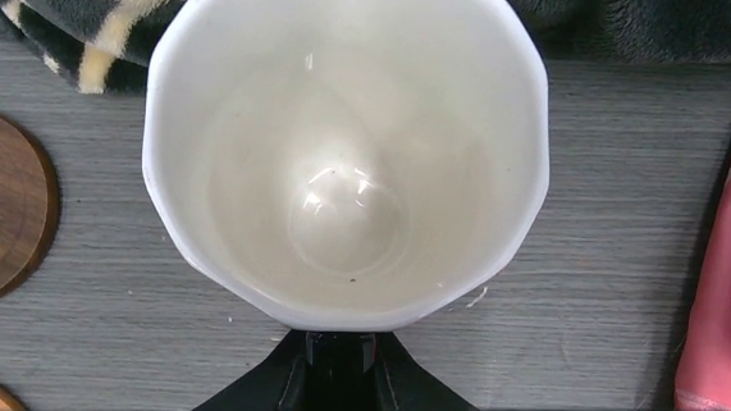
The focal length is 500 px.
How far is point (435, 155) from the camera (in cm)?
12.6
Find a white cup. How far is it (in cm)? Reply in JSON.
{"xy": [346, 153], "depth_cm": 14.1}
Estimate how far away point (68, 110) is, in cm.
22.4
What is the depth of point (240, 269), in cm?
11.2
